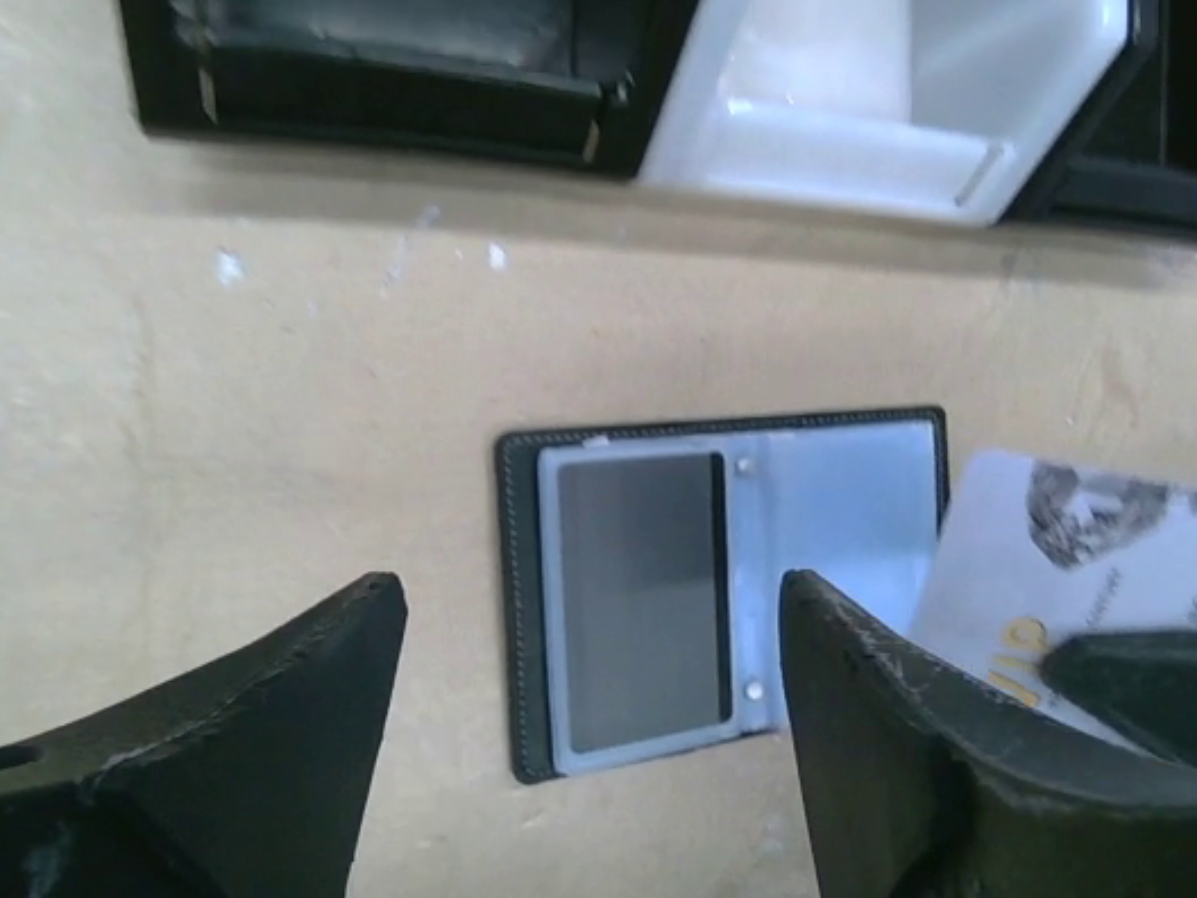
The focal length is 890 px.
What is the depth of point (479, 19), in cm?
24.8
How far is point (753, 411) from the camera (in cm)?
28.5
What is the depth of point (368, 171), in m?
0.24
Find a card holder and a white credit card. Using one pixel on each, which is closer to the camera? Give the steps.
Card holder: pixel (649, 536), depth: about 26.3 cm
White credit card: pixel (1057, 549), depth: about 17.0 cm
Depths: 17.0 < 26.3
Closer to the camera: white credit card
